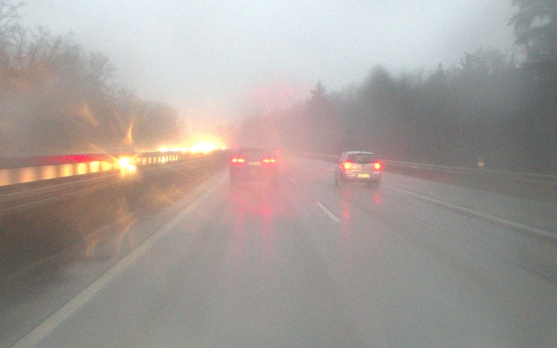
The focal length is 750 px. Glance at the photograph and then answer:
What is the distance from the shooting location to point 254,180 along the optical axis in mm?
27455

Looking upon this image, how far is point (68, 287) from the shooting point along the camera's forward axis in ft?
28.4

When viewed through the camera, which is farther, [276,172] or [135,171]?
[276,172]

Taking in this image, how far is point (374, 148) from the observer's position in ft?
97.0

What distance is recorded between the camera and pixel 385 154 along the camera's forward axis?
29.8 meters

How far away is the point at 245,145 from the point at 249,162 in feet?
2.01

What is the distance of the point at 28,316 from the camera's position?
7.11m

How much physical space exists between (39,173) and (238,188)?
13.9 meters

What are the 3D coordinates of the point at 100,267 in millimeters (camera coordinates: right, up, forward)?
(-2282, -1138, 9658)

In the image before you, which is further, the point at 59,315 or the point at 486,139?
the point at 486,139

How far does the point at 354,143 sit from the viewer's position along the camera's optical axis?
29525mm

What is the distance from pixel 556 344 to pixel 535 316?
3.19 ft

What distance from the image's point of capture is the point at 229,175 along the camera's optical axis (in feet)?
90.1

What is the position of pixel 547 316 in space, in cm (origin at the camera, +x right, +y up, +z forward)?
(254, -128, 712)

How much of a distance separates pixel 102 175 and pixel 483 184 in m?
19.7

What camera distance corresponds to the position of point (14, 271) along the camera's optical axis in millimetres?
8223

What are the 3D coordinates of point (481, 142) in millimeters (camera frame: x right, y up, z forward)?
(9092, 1349, 33409)

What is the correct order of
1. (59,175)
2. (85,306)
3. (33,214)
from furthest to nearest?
(59,175) > (33,214) > (85,306)

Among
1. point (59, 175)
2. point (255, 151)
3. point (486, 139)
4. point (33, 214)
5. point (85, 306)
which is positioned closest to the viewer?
point (85, 306)

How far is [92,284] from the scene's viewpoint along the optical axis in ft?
27.8

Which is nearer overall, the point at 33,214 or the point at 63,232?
the point at 63,232

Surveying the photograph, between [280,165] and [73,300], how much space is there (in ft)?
65.4

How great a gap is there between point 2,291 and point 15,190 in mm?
4999
